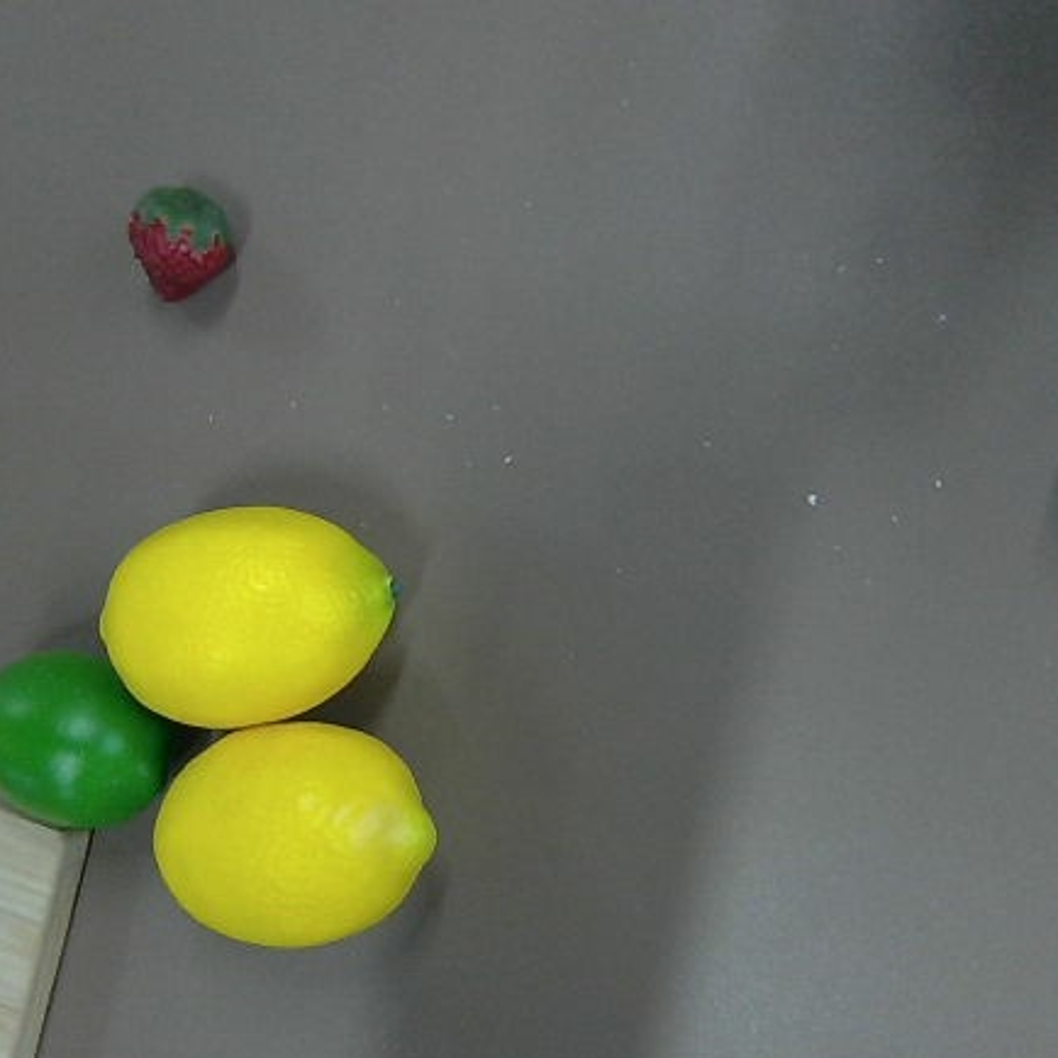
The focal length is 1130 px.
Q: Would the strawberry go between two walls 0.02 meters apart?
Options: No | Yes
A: No
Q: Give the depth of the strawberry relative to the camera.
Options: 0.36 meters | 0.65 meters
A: 0.36 meters
